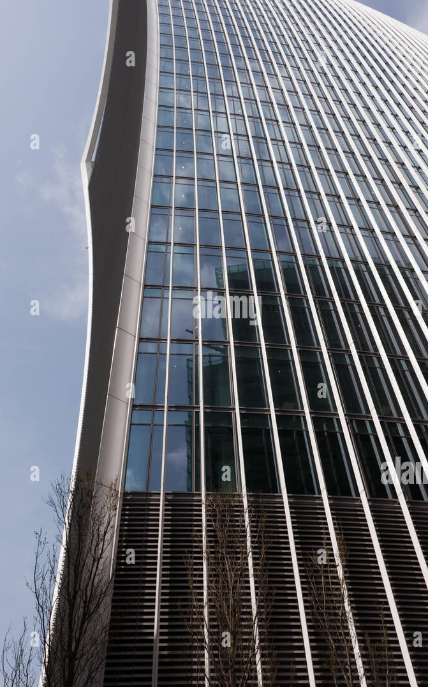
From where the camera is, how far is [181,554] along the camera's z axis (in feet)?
45.2

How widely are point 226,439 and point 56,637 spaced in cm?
711

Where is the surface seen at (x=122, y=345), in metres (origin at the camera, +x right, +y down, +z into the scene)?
(-3.04, 0.06, 18.61)

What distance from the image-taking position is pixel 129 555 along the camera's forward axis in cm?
1372

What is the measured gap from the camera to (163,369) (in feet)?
59.5

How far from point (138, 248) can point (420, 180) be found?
1603 centimetres

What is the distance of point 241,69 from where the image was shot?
1318 inches

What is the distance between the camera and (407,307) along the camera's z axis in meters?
21.4

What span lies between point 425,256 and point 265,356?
33.0 feet

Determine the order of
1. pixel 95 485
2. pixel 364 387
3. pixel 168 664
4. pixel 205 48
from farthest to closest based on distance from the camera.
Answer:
pixel 205 48
pixel 364 387
pixel 95 485
pixel 168 664

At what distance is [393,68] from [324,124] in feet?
45.0

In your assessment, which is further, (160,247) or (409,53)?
(409,53)

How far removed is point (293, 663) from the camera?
12211mm

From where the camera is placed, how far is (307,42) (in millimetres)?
38898

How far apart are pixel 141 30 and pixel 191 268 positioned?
24.2 m

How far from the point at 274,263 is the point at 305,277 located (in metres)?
1.35

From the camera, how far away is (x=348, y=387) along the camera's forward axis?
1840cm

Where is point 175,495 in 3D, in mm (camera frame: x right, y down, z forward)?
(-1031, 4118, 15093)

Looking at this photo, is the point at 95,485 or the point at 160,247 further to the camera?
the point at 160,247

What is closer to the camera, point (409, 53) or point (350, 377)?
point (350, 377)

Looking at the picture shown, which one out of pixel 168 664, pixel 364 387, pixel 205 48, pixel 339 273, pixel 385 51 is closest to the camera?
pixel 168 664

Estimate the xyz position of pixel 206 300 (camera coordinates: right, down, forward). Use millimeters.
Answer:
(-277, -1566, 20373)

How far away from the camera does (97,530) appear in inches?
509
